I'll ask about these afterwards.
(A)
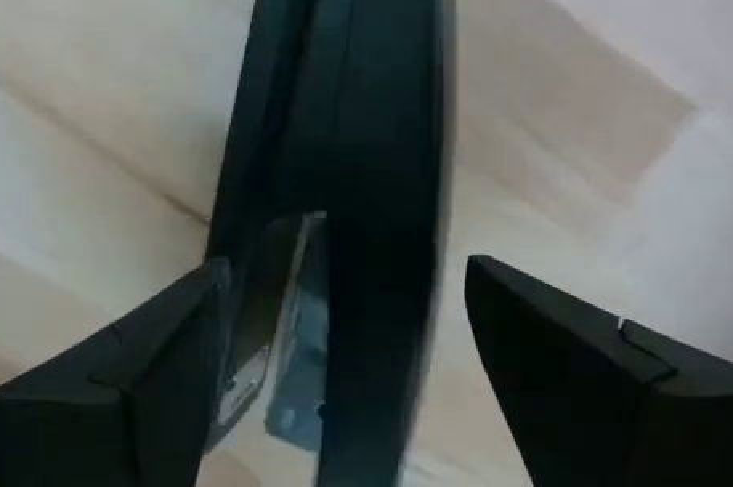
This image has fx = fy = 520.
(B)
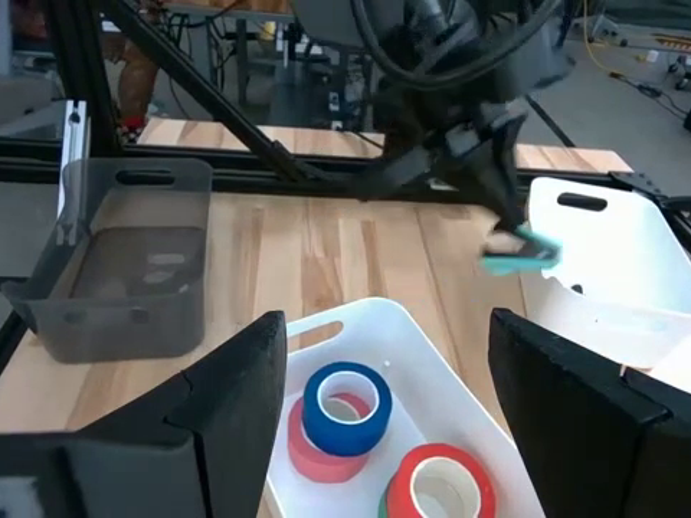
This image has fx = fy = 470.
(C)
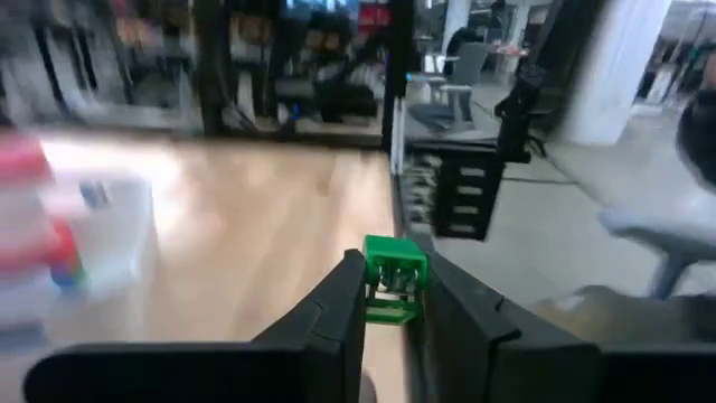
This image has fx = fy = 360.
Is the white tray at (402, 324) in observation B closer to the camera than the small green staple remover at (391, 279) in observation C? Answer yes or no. No.
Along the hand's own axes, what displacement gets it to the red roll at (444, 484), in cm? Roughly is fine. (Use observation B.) Right by 4 centimeters, down by 17 centimeters, forward by 12 centimeters.
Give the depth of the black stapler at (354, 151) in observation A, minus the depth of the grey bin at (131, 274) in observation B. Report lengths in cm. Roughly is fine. -37 centimeters.
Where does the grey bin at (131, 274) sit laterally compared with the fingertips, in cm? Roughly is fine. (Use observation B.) Left by 23 centimeters.
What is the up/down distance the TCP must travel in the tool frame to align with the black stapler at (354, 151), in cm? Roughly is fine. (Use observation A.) Up by 3 centimeters.
